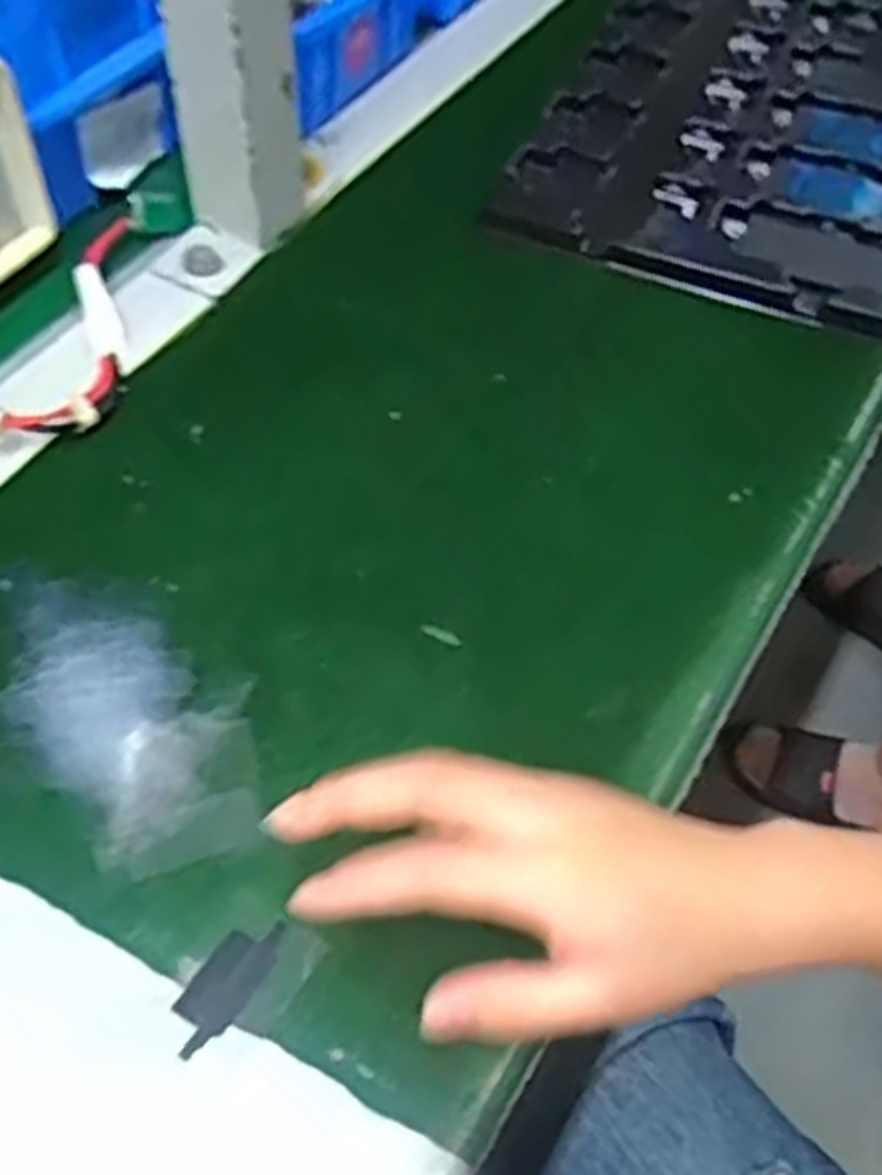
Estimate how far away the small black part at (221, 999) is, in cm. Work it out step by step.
Endpoints: (282, 920), (181, 1060)
Real size ~ 5.5 cm
Size in pixels = sqrt((282 - 181)**2 + (1060 - 920)**2) = 173 px
Focal length ~ 1120 px
Depth = focal length * real size / size in pixels = 1120 * 5.5 / 173 = 35.6 cm
